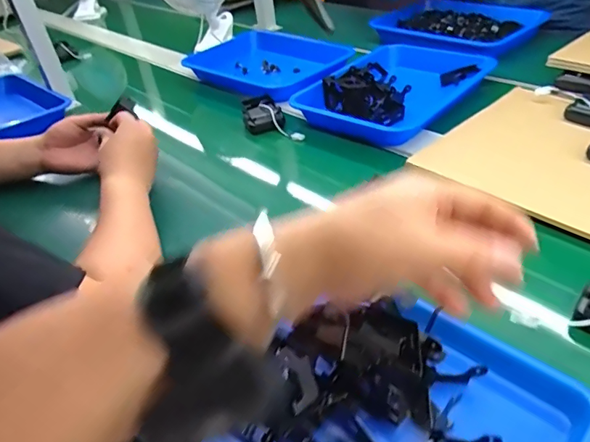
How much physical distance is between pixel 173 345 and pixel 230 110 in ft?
3.999

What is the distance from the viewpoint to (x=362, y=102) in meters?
0.847

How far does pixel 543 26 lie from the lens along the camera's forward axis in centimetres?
114.0

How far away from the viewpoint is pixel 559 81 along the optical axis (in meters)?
0.827

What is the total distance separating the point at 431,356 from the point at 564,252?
205 mm

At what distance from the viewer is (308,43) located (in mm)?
1325

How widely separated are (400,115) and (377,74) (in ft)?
0.615

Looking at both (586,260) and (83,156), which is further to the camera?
(83,156)

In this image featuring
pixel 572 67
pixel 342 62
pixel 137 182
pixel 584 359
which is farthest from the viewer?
pixel 342 62

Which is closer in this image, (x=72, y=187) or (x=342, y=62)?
(x=72, y=187)

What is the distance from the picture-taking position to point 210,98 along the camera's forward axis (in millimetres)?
1349

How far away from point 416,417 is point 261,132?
23.93 inches

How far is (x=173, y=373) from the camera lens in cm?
22.9

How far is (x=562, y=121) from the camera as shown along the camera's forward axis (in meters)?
0.749

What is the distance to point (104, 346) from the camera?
0.715 ft

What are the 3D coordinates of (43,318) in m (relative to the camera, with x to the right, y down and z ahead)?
(-0.127, 0.049, 0.238)

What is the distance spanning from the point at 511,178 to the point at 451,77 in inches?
14.22

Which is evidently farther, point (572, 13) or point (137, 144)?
point (572, 13)

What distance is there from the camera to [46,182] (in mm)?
838

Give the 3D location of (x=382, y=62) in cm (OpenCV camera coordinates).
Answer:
(18.8, -34.1, 100.9)

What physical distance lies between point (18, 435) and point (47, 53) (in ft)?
3.247

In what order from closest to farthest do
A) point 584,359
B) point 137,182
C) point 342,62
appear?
1. point 584,359
2. point 137,182
3. point 342,62

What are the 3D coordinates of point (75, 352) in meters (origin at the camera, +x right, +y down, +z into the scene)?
(-0.100, 0.060, 0.215)
